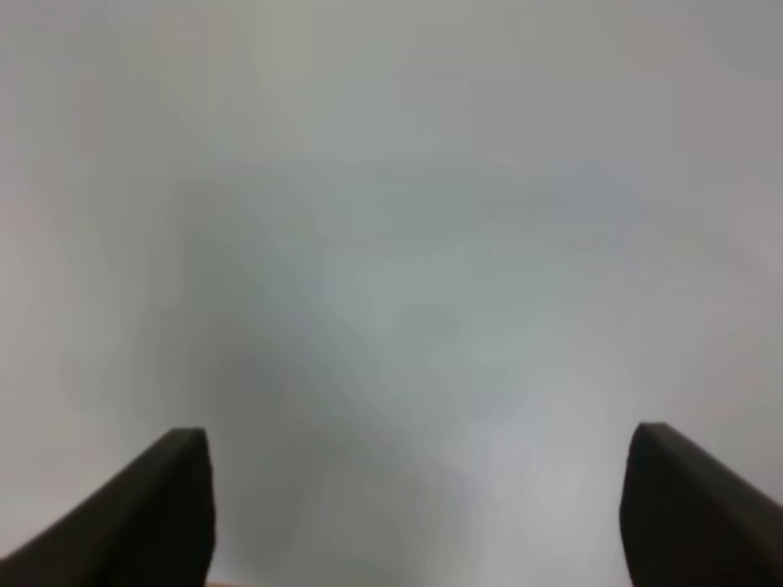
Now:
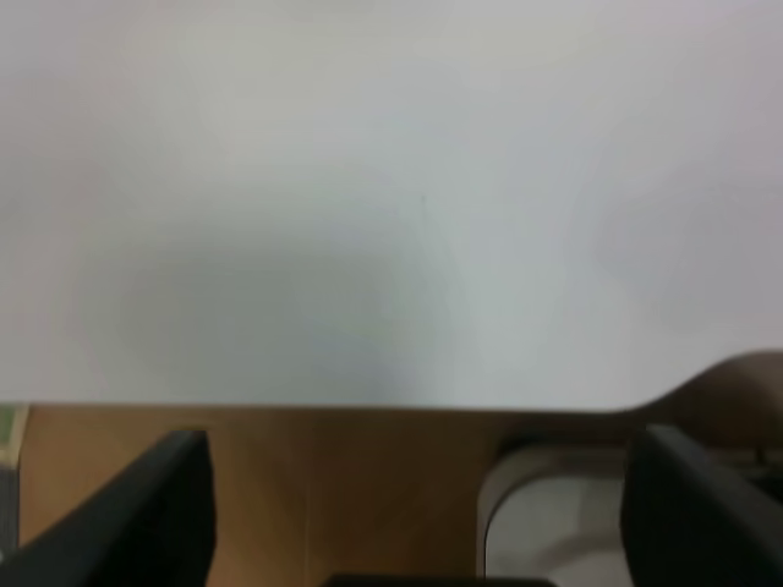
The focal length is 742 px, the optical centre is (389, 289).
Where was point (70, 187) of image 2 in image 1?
out of view
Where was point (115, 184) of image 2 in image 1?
out of view
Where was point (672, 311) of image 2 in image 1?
out of view
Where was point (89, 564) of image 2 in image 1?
on the gripper
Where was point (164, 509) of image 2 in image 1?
on the gripper
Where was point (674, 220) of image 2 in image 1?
out of view
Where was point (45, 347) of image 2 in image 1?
out of view
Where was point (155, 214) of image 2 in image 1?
out of view
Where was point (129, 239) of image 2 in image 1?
out of view
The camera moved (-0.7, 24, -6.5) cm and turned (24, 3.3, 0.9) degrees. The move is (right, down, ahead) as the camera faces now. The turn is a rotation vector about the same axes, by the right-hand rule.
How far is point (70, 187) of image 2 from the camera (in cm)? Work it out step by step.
Same point in image 1: out of view, so can't triangulate
Estimated depth ≈ 23.1 cm
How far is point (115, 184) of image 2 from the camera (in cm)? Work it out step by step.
Same point in image 1: out of view, so can't triangulate
Estimated depth ≈ 22.8 cm
